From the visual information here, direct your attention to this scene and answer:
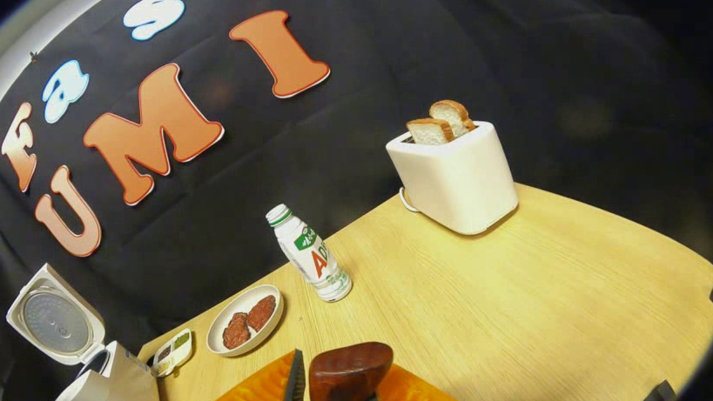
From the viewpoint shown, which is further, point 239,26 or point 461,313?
point 239,26

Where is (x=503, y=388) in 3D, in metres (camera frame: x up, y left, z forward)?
(-0.186, -0.145, 0.173)

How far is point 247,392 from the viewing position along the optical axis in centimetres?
7.9

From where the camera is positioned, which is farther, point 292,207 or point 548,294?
point 292,207

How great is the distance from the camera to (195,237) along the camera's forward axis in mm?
667

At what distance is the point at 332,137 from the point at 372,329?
505 millimetres

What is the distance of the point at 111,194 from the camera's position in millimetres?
570

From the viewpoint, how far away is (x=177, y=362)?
42.5 cm

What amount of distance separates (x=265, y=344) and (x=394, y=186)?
53.4 centimetres

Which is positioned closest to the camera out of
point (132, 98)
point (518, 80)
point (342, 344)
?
point (342, 344)

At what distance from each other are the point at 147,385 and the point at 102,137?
2.386 feet

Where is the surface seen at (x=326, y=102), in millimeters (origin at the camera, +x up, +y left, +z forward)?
(273, 67, 641)

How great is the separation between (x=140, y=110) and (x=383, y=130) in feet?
2.097

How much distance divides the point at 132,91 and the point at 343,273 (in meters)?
0.738

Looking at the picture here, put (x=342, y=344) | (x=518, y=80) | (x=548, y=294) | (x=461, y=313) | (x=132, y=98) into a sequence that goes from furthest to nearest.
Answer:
(x=518, y=80) > (x=132, y=98) > (x=342, y=344) > (x=461, y=313) > (x=548, y=294)

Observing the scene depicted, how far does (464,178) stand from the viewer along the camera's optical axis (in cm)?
34.8

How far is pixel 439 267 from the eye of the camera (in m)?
0.392

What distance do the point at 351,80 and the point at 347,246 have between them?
45.5cm

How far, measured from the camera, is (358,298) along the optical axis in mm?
419

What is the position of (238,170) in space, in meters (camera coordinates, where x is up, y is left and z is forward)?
(0.091, 0.285, 0.642)

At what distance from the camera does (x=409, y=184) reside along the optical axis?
20.06 inches

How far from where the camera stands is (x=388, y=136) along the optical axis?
699 millimetres
